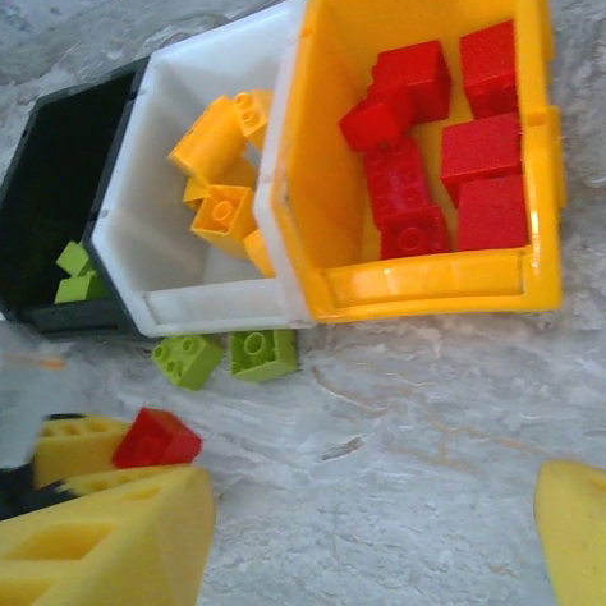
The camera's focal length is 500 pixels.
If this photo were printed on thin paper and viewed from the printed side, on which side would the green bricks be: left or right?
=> Left
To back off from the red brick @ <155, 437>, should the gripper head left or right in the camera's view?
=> Right
